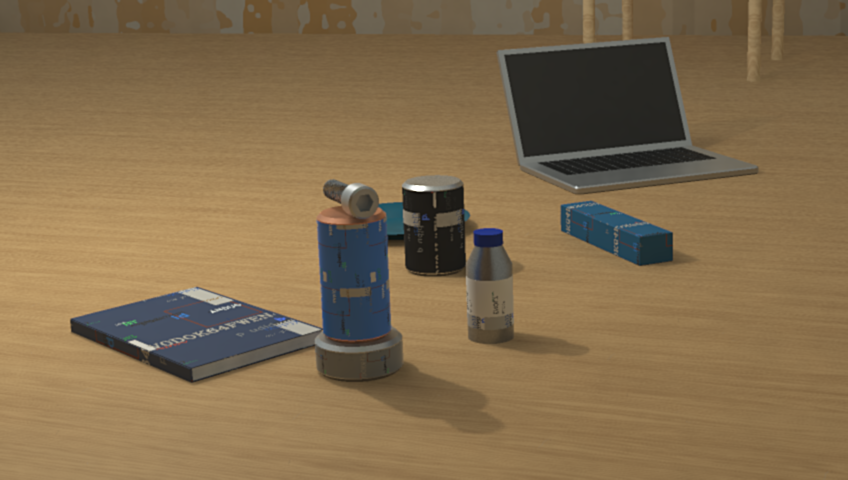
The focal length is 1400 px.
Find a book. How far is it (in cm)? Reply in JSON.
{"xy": [195, 333], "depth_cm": 143.9}
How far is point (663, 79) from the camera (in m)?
2.369
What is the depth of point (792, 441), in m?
1.147
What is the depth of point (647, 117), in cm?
234.4
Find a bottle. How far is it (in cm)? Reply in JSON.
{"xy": [489, 289], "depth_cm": 140.3}
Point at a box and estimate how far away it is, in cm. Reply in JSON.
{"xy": [617, 233], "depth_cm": 172.0}
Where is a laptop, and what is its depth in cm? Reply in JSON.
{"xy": [604, 117], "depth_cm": 232.1}
